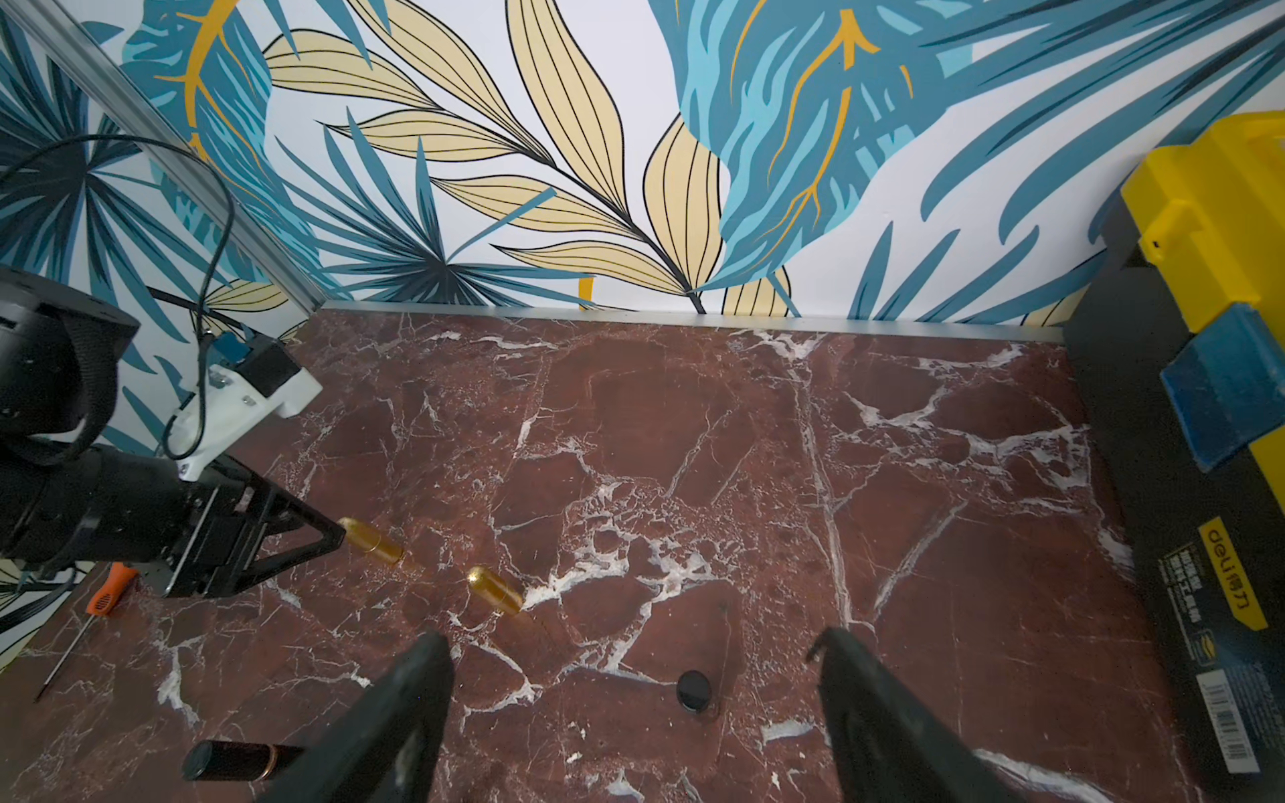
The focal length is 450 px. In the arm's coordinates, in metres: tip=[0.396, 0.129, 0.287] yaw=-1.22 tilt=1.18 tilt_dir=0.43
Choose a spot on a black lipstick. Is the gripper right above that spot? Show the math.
Black lipstick: pixel (693, 688)
Going straight down, the gripper lands at: (711, 764)
Offset right in the image ≈ -0.003 m
Offset up in the image ≈ 0.028 m
Image right, in the arm's axes = (cos(yaw), sin(yaw)) = (cos(-1.22), sin(-1.22)) = (0.344, -0.939)
Image up, in the arm's axes = (-sin(yaw), cos(yaw)) = (0.939, 0.344)
Move = offset right * image right + offset up * image up = -0.003 * (0.344, -0.939) + 0.028 * (0.939, 0.344) = (0.025, 0.012) m
Target = tip + move = (0.396, 0.129) + (0.025, 0.012) = (0.421, 0.141) m
Distance to move = sqrt(0.025^2 + 0.012^2) = 0.028 m
Lined up (within 0.02 m)? 0.028 >= 0.02, so no
